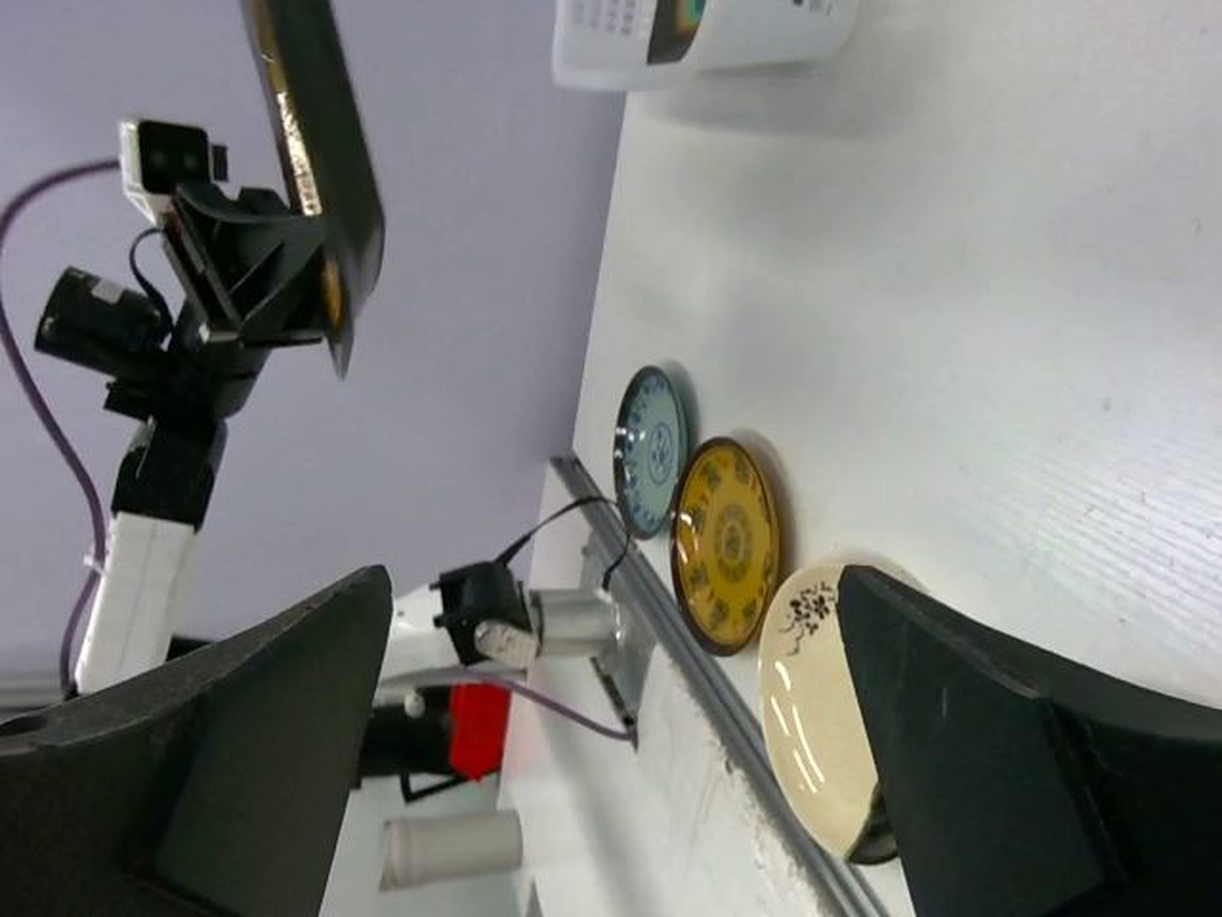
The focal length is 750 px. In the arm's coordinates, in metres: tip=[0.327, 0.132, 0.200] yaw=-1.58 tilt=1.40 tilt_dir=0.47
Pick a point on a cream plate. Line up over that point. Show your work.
Cream plate: at (816, 740)
Spot straight below the gripper: right of the image
Error right in the image: about -0.241 m
Error up in the image: about -0.071 m
Image right, in the arm's axes = (cos(yaw), sin(yaw)) = (cos(-1.58), sin(-1.58)) = (-0.009, -1.000)
Image up, in the arm's axes = (-sin(yaw), cos(yaw)) = (1.000, -0.009)
Move = error right * image right + error up * image up = -0.241 * (-0.009, -1.000) + (-0.071) * (1.000, -0.009) = (-0.069, 0.242) m
Goal = tip + move = (0.327, 0.132) + (-0.069, 0.242) = (0.258, 0.374) m
Distance to move = sqrt((-0.069)^2 + 0.242^2) = 0.252 m
Already lined up (within 0.02 m)? 0.252 >= 0.02, so no
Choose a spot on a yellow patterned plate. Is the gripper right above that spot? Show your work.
Yellow patterned plate: at (722, 526)
Spot straight below the gripper: right of the image
Error right in the image: about -0.336 m
Error up in the image: about 0.064 m
Image right, in the arm's axes = (cos(yaw), sin(yaw)) = (cos(-1.58), sin(-1.58)) = (-0.009, -1.000)
Image up, in the arm's axes = (-sin(yaw), cos(yaw)) = (1.000, -0.009)
Move = error right * image right + error up * image up = -0.336 * (-0.009, -1.000) + 0.064 * (1.000, -0.009) = (0.067, 0.335) m
Goal = tip + move = (0.327, 0.132) + (0.067, 0.335) = (0.394, 0.467) m
Distance to move = sqrt(0.067^2 + 0.335^2) = 0.342 m
Lined up (within 0.02 m)? 0.342 >= 0.02, so no
